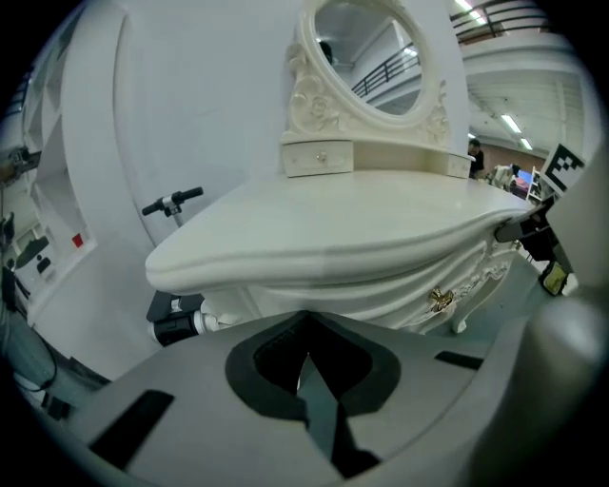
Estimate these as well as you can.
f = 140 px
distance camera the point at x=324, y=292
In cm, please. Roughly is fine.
approximately 10 cm
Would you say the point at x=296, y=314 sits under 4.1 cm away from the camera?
no
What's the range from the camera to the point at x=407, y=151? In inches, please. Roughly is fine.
approximately 14 in
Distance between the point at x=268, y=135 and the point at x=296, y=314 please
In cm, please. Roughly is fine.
approximately 47 cm
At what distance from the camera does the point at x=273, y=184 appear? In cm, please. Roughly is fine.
approximately 27 cm
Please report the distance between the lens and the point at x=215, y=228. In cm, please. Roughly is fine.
approximately 12 cm
